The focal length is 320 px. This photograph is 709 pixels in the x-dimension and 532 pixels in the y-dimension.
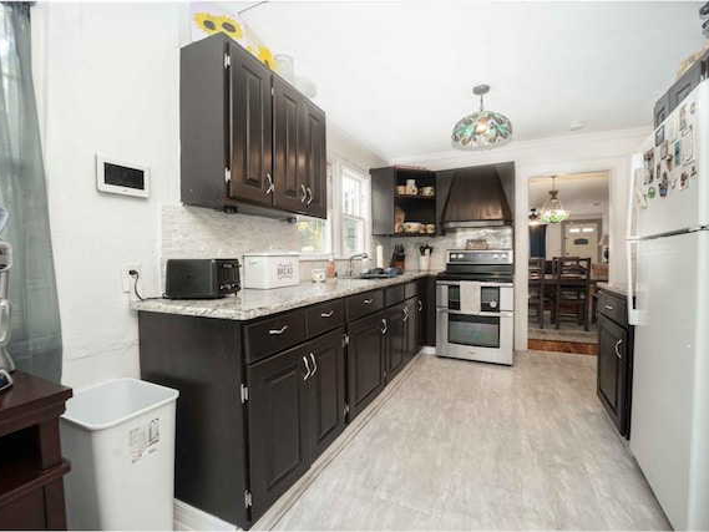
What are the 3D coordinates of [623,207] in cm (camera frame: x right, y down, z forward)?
(306, -67, 356)

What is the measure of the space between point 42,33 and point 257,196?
96cm

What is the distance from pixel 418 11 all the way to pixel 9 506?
249 cm

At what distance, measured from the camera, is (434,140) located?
12.5ft

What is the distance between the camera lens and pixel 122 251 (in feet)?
4.89

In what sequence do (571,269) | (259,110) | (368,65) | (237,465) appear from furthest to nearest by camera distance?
(571,269) > (368,65) > (259,110) > (237,465)

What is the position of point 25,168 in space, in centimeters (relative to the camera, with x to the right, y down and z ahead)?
(-115, -34, 115)

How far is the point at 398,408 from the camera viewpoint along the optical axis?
2442 mm

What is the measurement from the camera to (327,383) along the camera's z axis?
1.76m

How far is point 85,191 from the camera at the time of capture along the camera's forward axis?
1.36 meters

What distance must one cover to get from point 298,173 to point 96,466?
169 centimetres

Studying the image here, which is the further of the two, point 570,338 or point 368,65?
point 570,338

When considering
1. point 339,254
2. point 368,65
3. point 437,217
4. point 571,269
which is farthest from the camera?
point 571,269

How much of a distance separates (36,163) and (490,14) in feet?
7.48

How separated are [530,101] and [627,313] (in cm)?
205

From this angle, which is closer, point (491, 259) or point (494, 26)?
point (494, 26)

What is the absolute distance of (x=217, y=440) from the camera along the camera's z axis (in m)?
1.30

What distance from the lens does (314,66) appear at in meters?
2.34

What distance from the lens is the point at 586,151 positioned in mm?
3678

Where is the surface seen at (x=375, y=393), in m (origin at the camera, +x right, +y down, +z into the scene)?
(0.17, 0.96, 2.41)

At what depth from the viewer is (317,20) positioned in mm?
1861

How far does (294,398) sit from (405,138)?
3.25 meters

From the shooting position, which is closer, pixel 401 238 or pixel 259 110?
pixel 259 110
